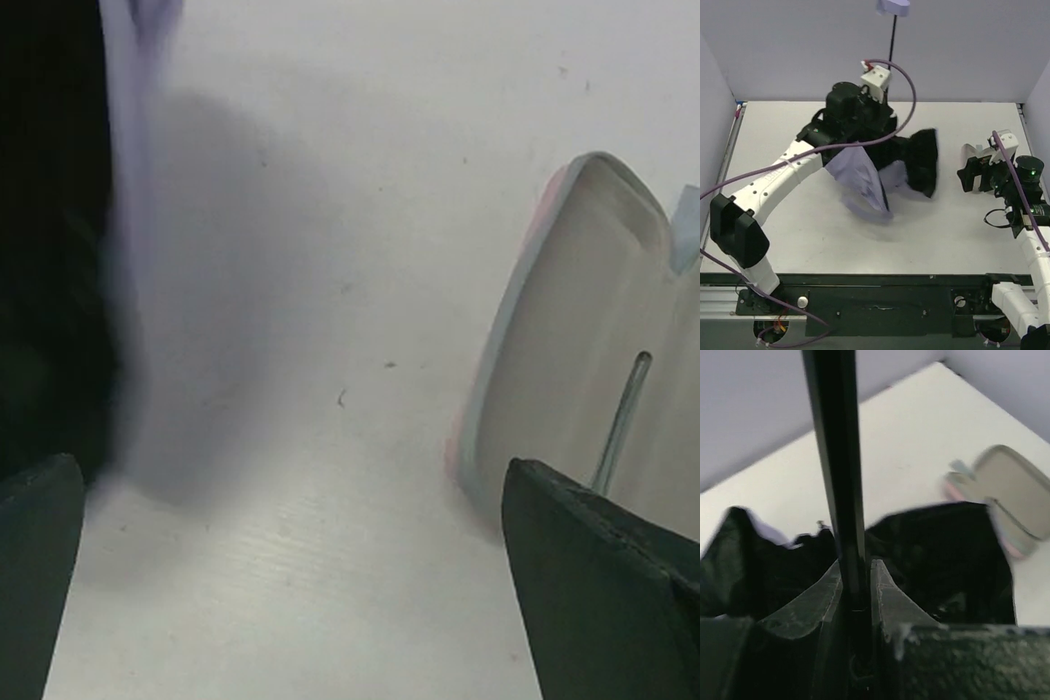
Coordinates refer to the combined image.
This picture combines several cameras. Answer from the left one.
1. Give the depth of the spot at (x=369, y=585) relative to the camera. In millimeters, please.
Maybe 345 millimeters.
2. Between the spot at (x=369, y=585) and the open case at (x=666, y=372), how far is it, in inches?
About 6.7 inches apart.
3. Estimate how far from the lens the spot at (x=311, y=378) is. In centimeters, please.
Roughly 38.0 centimeters from the viewpoint.
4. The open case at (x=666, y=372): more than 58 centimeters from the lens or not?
no
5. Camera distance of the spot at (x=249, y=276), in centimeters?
Around 39.9 centimeters.
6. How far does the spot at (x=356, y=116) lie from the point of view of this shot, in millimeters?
Approximately 434 millimeters.
